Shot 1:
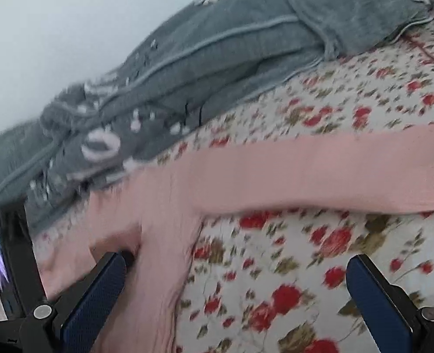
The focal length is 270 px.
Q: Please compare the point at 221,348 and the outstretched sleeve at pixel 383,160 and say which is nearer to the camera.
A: the point at 221,348
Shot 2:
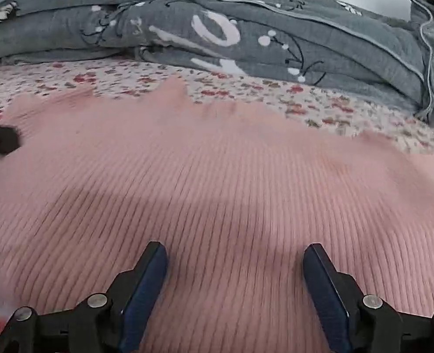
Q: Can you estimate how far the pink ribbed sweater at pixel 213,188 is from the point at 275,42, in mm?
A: 402 mm
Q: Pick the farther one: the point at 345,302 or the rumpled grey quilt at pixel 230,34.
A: the rumpled grey quilt at pixel 230,34
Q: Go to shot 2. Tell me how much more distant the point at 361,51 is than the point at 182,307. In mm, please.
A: 322 mm
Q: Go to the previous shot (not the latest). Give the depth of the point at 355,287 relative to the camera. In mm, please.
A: 94 mm
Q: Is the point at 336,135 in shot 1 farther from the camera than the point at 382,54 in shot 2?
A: no
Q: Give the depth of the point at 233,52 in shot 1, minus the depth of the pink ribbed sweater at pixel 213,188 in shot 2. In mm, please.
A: 255 mm
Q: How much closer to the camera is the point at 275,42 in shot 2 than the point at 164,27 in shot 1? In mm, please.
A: 190 mm
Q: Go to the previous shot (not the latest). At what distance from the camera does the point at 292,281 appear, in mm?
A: 149 mm
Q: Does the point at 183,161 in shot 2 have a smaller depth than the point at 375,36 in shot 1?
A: yes
